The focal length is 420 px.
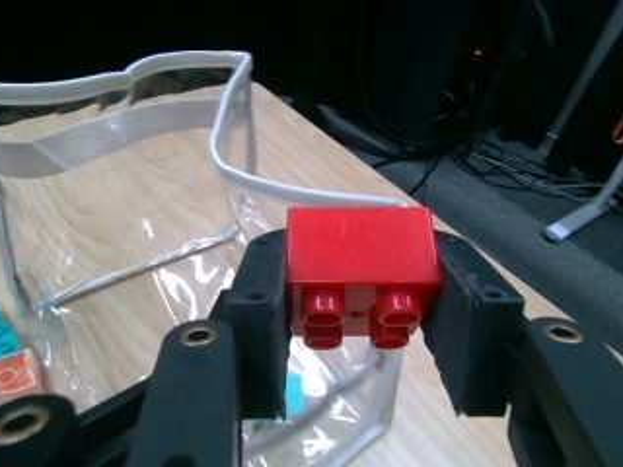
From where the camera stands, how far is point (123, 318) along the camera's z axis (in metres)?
0.360

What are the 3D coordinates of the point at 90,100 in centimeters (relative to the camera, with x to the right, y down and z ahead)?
(-12.4, -7.5, 24.1)

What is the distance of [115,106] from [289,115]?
0.409 metres

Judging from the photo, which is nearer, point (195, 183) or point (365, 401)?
point (365, 401)

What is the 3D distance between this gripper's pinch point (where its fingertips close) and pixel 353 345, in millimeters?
274

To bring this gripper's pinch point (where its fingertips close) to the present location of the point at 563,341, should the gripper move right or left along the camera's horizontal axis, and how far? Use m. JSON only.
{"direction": "right", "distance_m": 0.026}

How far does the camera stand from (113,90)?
0.249m

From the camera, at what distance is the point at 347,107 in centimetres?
179.2

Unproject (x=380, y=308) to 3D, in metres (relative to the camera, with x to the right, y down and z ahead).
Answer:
(0.013, 0.014, 0.080)

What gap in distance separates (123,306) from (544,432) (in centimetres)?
36.6

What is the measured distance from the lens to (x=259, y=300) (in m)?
0.066

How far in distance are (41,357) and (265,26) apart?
1.407 meters

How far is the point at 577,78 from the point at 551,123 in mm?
219

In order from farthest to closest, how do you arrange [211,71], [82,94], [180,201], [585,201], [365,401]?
[585,201] > [180,201] > [365,401] > [211,71] > [82,94]

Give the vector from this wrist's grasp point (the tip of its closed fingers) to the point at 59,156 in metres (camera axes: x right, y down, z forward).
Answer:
(-0.162, -0.053, 0.144)

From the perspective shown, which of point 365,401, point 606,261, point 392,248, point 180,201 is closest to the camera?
point 392,248

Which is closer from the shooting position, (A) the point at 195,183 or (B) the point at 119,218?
(B) the point at 119,218

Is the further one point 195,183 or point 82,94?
point 195,183

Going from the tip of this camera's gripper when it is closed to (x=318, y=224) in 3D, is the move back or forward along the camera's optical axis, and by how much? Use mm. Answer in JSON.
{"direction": "back", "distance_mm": 27}

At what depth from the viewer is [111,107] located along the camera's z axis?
10.37 inches

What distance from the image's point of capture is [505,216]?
5.268ft

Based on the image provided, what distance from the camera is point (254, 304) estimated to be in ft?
0.217

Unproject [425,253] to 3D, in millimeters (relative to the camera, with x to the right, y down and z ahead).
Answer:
(22, 4, 82)

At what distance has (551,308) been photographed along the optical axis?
1.425 feet

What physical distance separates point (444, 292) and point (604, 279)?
1.669 m

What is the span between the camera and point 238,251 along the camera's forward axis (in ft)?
1.420

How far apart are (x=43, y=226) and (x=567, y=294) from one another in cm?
144.3
